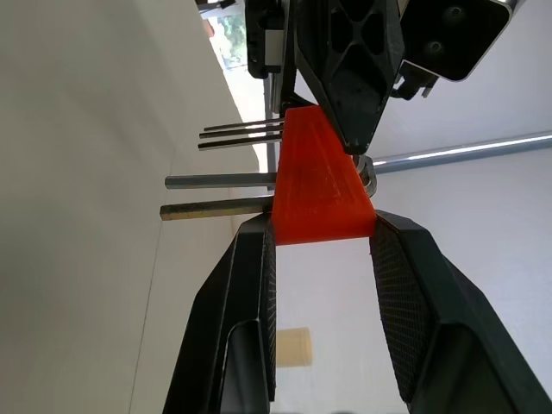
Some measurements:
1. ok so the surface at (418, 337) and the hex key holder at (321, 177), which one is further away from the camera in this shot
I'd go with the hex key holder at (321, 177).
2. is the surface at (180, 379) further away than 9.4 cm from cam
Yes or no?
No.
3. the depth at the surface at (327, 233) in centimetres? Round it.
Somewhere near 9 cm.
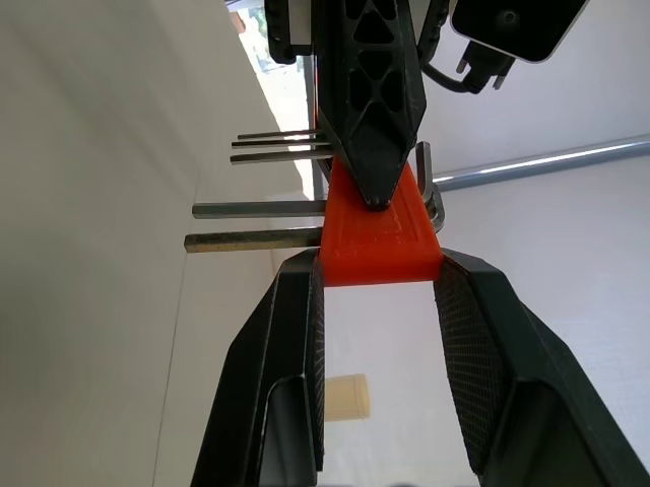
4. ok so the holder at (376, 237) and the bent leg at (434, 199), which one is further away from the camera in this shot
I'd go with the bent leg.
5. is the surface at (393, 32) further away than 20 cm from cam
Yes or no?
No.
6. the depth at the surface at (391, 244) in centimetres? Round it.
Somewhere near 9 cm.
